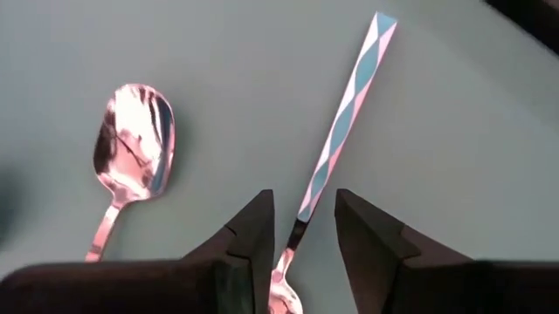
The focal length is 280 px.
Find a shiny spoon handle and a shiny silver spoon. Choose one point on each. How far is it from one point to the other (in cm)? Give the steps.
Shiny spoon handle: at (98, 247), depth ≈ 13.0 cm
Shiny silver spoon: at (134, 146), depth ≈ 12.4 cm
Offset across the image ≈ 5.0 cm
Depth offset = 13.0 − 12.4 = 0.6 cm
Distance = √(offset across the image² + depth offset²) = √(5.0² + 0.6²) = 5.0 cm
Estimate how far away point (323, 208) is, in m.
0.129
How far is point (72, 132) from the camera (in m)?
0.137
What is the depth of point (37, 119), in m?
0.138
